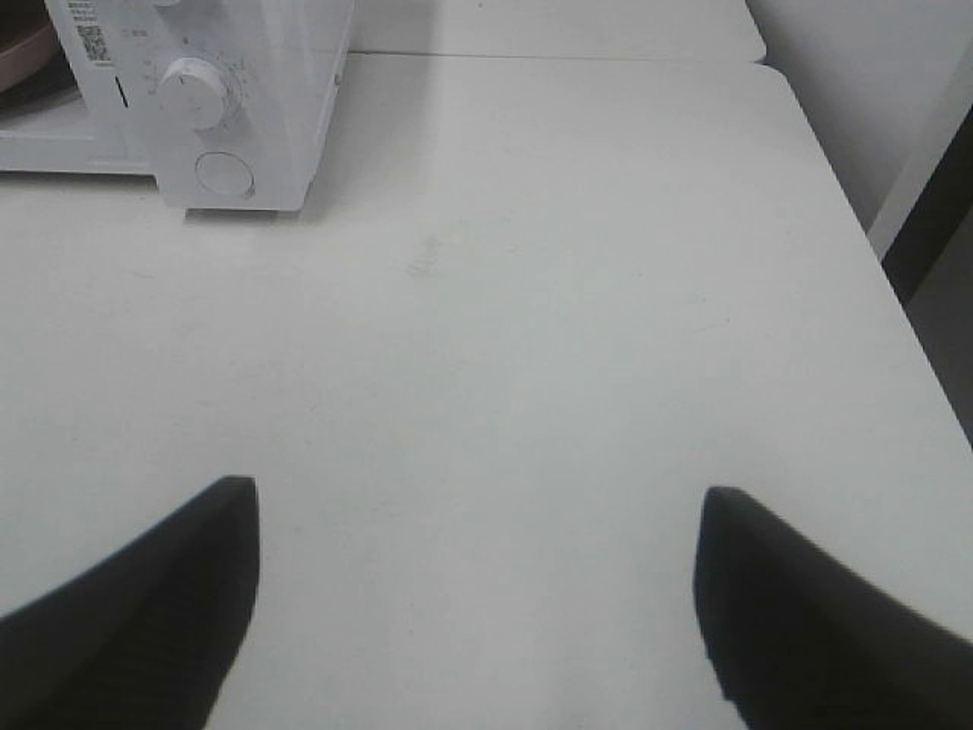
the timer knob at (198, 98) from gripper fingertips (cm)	39
